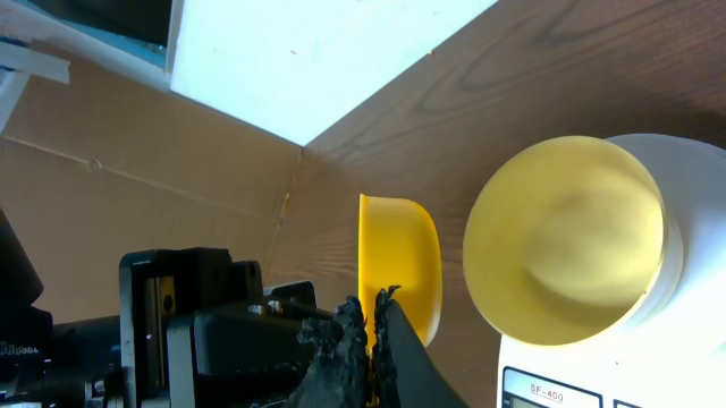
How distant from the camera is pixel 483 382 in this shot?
29.7cm

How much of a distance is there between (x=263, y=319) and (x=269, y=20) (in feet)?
1.874

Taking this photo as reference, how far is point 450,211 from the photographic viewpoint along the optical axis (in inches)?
15.85

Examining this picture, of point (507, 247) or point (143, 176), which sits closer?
point (507, 247)

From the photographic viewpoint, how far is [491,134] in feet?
1.275

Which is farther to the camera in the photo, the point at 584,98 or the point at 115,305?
the point at 115,305

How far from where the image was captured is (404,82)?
23.76 inches

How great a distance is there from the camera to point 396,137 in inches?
22.15

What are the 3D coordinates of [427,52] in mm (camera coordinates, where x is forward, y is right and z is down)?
(564, 104, -230)

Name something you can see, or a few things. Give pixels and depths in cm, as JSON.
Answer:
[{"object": "pale yellow-green bowl", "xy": [567, 255], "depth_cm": 23.3}, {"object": "scoop", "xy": [403, 261], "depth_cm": 11.7}]

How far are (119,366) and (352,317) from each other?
0.325 feet

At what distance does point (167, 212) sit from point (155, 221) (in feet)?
0.098

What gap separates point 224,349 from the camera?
118 millimetres

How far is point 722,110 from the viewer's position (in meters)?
0.222

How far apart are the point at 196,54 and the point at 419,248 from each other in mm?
746

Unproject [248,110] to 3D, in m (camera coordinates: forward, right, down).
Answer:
(0.871, -0.262, -0.217)

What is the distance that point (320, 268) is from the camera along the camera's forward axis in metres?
0.641

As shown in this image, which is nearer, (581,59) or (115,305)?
(581,59)
